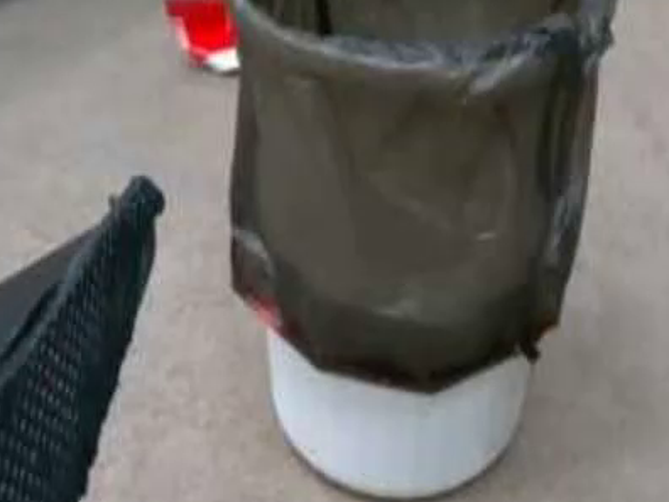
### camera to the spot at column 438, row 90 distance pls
42.4 cm

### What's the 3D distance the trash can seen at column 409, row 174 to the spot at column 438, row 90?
4.4 cm

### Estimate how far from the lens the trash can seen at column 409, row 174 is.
45.3 cm

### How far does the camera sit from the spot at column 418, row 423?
52.5 cm

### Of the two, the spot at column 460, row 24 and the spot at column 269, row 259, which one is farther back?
the spot at column 460, row 24

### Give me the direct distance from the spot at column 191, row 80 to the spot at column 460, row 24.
51.2 cm

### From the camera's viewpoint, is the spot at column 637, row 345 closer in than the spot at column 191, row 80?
yep

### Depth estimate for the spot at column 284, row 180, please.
48.5 cm

